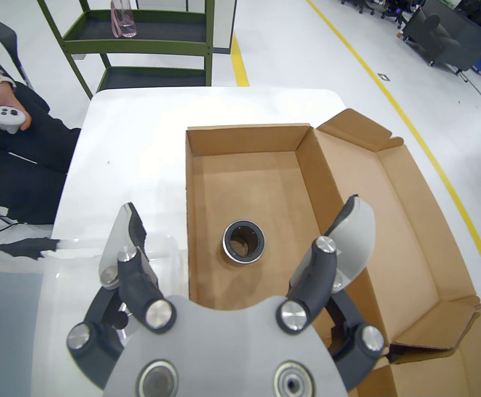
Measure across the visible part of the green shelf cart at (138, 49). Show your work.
True span ≈ 65.5 cm
Edge pixels: (61, 49), (212, 49)
Apparent span = 212 − 61 = 151 px
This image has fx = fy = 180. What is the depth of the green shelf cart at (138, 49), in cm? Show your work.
Depth = focal length × true span ÷ apparent span = 180 × 65.5 ÷ 151 = 78.1 cm
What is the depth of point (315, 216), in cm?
29.7
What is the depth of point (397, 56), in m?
1.890
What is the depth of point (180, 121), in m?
0.368
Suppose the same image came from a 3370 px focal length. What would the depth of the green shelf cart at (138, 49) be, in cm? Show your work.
Depth = focal length × true span ÷ apparent span = 3370 × 65.5 ÷ 151 = 1461.8 cm
